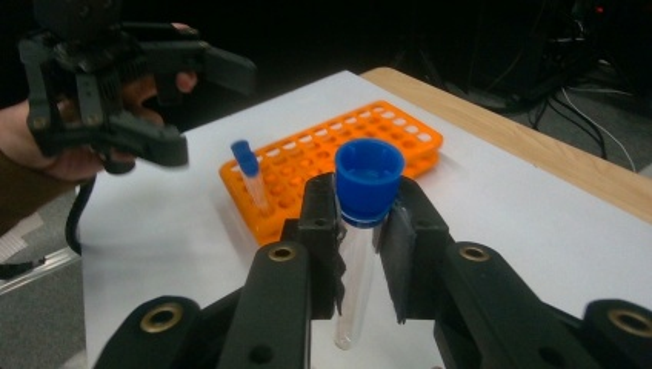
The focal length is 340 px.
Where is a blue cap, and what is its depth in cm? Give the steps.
Location: (369, 163)
Opposite edges: (369, 139), (369, 225)
Apparent size = 225 - 139 = 86 px
True size: about 2.1 cm
Depth = focal length * true size / apparent size = 340 * 2.1 / 86 = 8.3 cm
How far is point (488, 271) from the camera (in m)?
0.06
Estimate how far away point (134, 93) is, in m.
0.25
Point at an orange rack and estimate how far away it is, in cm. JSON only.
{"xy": [297, 157], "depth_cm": 39.1}
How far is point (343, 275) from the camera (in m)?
0.10
